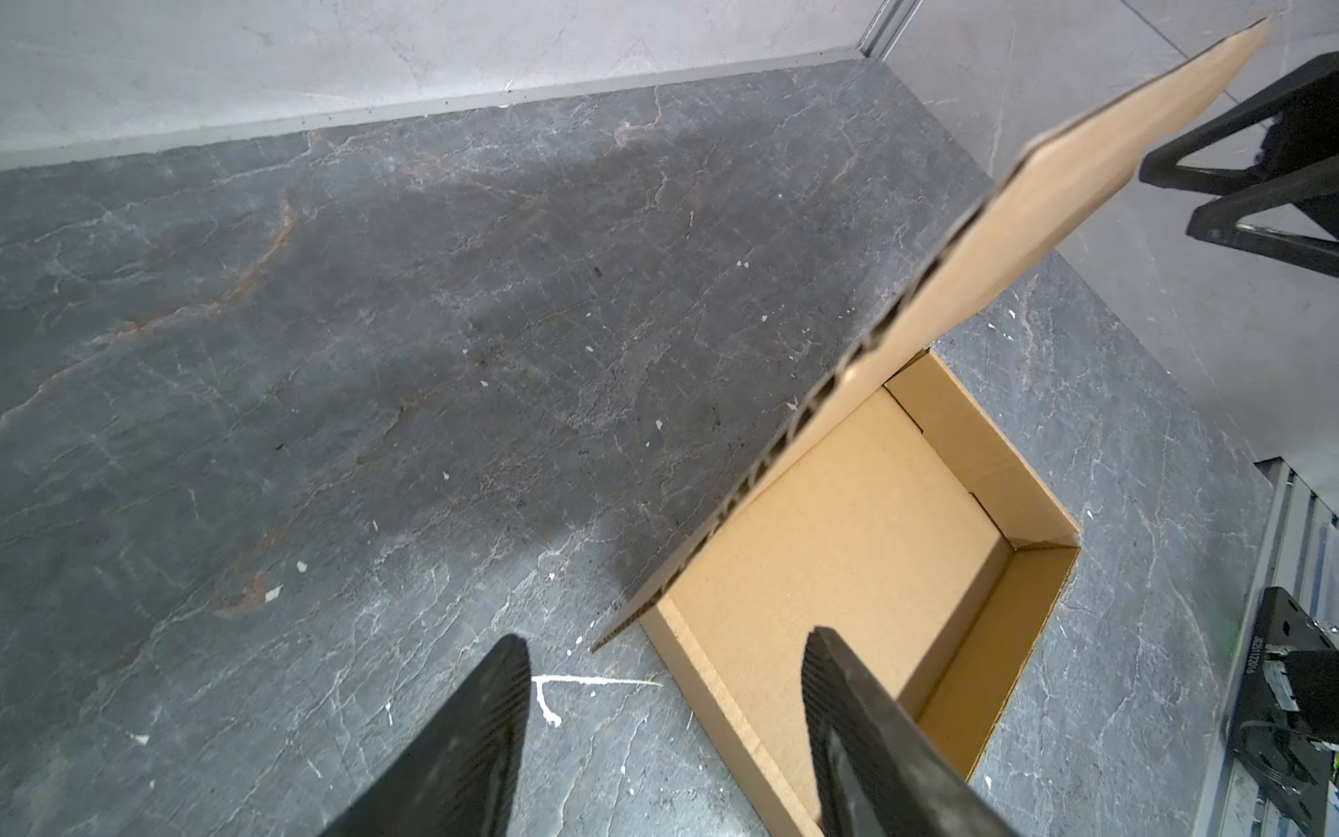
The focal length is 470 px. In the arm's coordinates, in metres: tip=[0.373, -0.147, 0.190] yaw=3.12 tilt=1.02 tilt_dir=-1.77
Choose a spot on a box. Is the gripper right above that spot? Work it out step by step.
Box: at (890, 530)
Spot straight below the gripper: (572, 679)
Error right in the picture: about 0.221 m
Error up in the picture: about 0.090 m
Picture right, in the arm's axes = (cos(yaw), sin(yaw)) = (cos(3.12), sin(3.12)) = (-1.000, 0.022)
Picture up, in the arm's axes = (-sin(yaw), cos(yaw)) = (-0.022, -1.000)
Move = error right * picture right + error up * picture up = 0.221 * (-1.000, 0.022) + 0.090 * (-0.022, -1.000) = (-0.223, -0.085) m
New position = tip + move = (0.373, -0.147) + (-0.223, -0.085) = (0.150, -0.232) m
Length of the move = sqrt((-0.223)^2 + (-0.085)^2) = 0.239 m
Lined up (within 0.02 m)? 0.239 >= 0.02, so no
